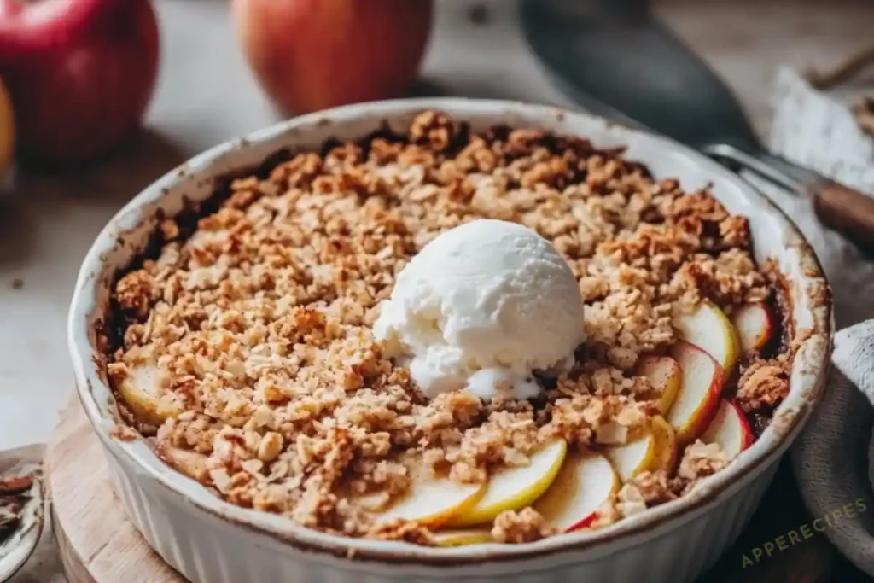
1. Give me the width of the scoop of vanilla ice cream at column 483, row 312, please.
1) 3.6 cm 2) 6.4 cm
2) 6.4 cm
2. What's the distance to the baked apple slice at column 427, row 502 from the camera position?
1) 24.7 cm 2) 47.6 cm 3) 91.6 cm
2) 47.6 cm
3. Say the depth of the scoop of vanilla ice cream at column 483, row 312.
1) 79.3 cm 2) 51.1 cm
2) 51.1 cm
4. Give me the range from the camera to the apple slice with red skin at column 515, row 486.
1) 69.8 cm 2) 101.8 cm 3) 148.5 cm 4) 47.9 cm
4) 47.9 cm
